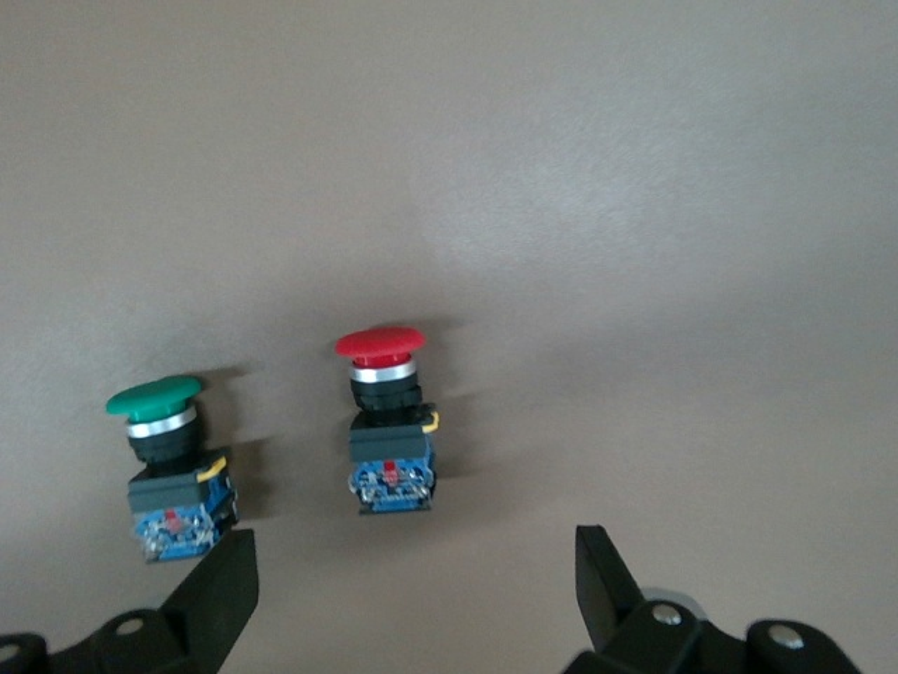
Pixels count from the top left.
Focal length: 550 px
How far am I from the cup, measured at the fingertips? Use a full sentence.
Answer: I can't tell, because I don't see any cup.
